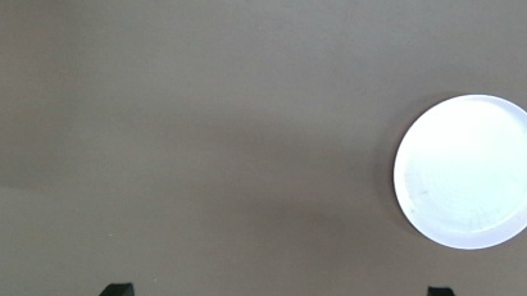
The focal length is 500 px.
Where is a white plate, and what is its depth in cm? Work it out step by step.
Location: (473, 160)
Edges: (438, 241), (507, 102)
Size in pixels = sqrt((507 - 438)^2 + (241 - 102)^2) = 155 px
Physical size ≈ 18.4 cm
Depth = focal length * physical size / size in pixels = 500 * 18.4 / 155 = 59.4 cm
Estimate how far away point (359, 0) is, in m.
0.569
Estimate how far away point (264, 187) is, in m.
0.599
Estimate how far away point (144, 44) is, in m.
0.576
